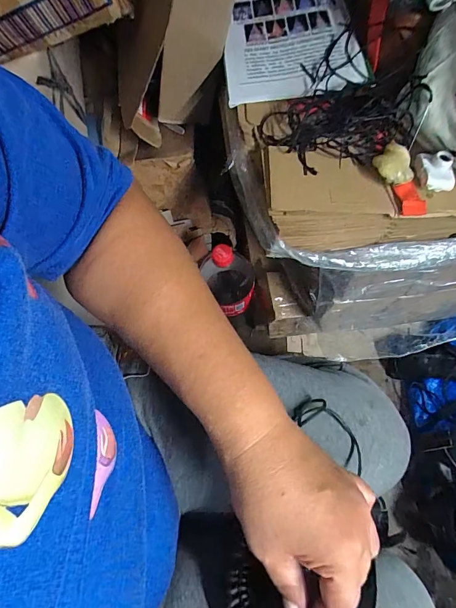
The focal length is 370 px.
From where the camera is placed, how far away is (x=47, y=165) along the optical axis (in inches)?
7.82

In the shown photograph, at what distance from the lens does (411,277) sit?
43.1 cm

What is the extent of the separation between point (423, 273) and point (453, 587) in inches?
22.81

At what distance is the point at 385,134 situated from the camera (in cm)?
39.9

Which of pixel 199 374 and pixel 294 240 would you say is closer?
pixel 199 374

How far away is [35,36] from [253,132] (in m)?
0.24

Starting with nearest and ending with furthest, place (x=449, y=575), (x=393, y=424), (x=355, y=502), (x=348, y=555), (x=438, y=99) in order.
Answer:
(x=348, y=555)
(x=355, y=502)
(x=393, y=424)
(x=438, y=99)
(x=449, y=575)

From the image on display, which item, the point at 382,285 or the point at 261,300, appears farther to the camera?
the point at 261,300

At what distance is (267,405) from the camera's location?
0.23m

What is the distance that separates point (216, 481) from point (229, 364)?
0.403 feet

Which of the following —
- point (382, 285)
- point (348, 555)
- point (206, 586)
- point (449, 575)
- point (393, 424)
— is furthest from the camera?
point (449, 575)

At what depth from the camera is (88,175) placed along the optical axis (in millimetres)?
226

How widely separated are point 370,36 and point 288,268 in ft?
1.08

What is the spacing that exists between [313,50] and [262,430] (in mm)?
422

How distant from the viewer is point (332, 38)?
42.5cm

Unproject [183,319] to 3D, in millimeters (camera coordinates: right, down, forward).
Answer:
(-29, 10, 241)

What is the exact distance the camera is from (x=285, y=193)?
381mm

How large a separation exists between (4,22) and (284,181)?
0.31 meters

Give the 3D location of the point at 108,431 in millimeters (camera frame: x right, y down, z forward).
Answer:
(-66, 71, 206)

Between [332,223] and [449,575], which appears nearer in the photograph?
[332,223]

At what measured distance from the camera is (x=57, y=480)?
0.474 feet

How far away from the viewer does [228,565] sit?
10.90 inches

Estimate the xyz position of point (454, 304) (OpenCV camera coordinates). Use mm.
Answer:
(345, 1, 565)
